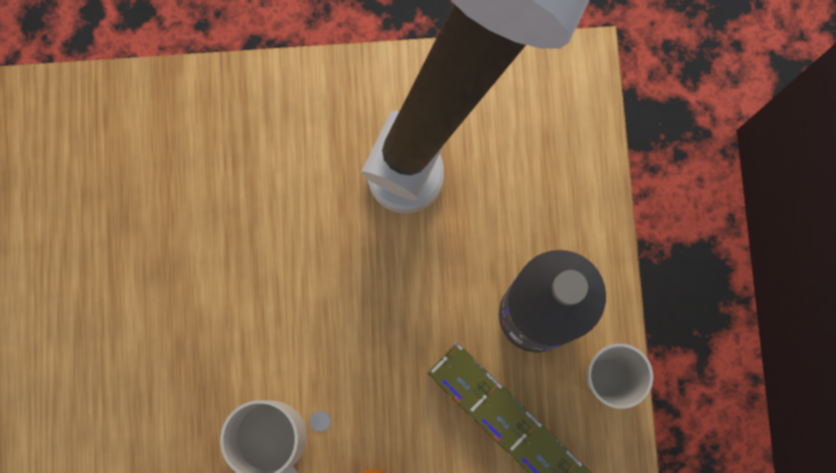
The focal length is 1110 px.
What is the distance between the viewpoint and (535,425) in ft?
4.03

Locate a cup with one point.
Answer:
(620, 375)

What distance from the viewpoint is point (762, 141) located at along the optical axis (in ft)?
6.04

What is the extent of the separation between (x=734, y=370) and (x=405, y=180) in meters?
0.98

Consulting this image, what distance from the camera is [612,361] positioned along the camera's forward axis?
1278 mm

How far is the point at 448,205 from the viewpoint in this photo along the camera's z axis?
51.59 inches

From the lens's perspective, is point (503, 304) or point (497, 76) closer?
point (497, 76)

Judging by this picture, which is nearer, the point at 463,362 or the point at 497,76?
the point at 497,76

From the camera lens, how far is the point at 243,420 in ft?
4.17

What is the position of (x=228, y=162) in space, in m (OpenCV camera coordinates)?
(-0.225, -0.088, 1.320)

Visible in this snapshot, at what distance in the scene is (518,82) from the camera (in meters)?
1.33

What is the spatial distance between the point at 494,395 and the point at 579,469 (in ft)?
0.40

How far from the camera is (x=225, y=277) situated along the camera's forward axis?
1300 millimetres

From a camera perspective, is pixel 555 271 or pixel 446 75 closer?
pixel 446 75

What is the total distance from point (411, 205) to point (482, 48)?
618 millimetres

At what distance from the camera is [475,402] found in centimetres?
123.4

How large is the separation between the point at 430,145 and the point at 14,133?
60.0 centimetres

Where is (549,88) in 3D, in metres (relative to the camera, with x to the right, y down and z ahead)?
(0.157, -0.177, 1.331)
